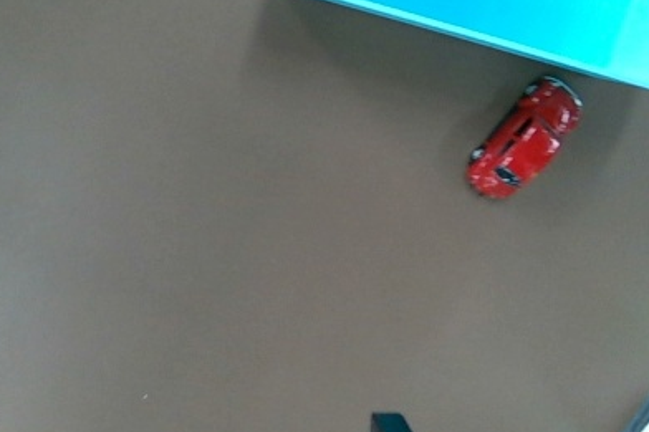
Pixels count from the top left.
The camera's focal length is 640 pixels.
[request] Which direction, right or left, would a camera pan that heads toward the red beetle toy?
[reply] right
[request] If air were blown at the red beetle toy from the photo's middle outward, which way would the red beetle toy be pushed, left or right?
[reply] right
